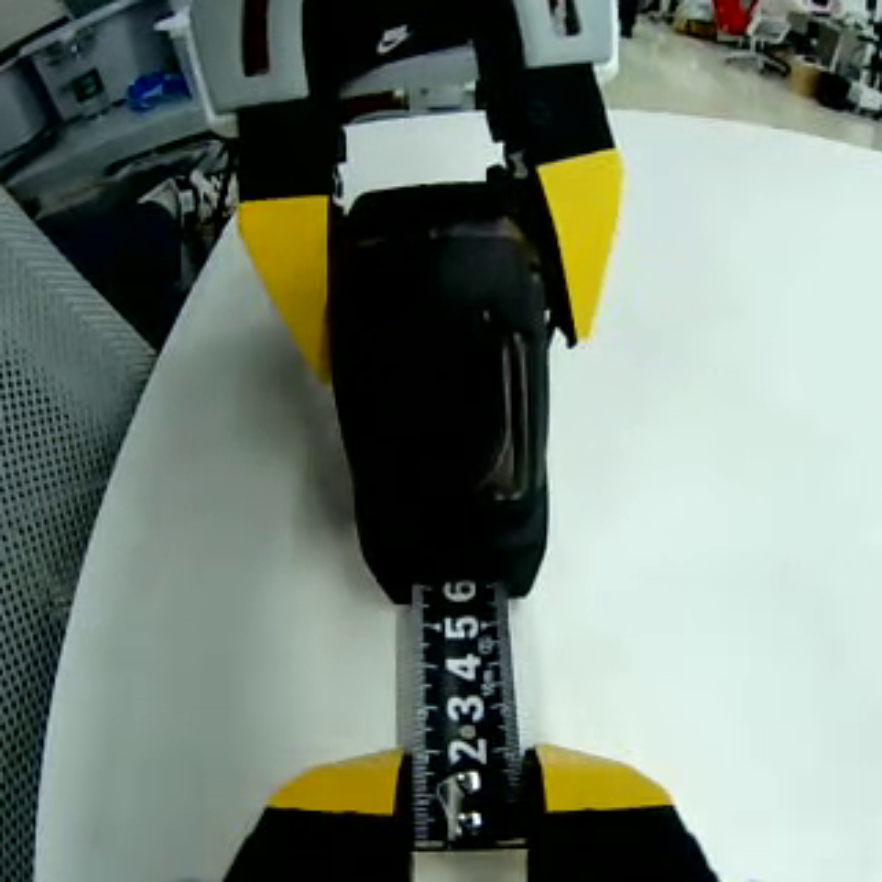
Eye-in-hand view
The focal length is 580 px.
> distance from camera to the tape measure seen at column 460, row 704? Answer in a sentence.
The depth of the tape measure seen at column 460, row 704 is 11.9 cm.
> narrower than 1 cm, the tape measure seen at column 460, row 704? Write 1 for yes and 0 for no.
0
